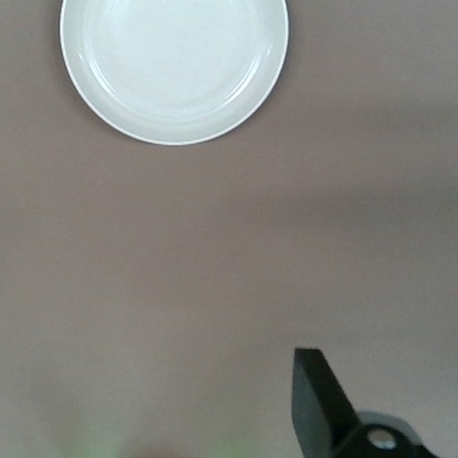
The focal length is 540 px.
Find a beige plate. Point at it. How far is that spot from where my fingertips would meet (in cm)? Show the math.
Where the fingertips would meet: at (139, 360), depth ≈ 16.4 cm
Beige plate: at (172, 30), depth ≈ 48.8 cm
Ahead = object depth - fingertip depth = 48.8 - 16.4 = 32.4 cm
Right of the fingertips ≈ 0.8 cm
Down from the fingertips ≈ -18.1 cm
Distance = √(ahead² + right² + down²) = √(32.4² + 0.8² + (-18.1)²) = 37.1 cm
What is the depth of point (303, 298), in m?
0.579
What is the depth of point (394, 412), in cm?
62.7
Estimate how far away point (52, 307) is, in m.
0.583
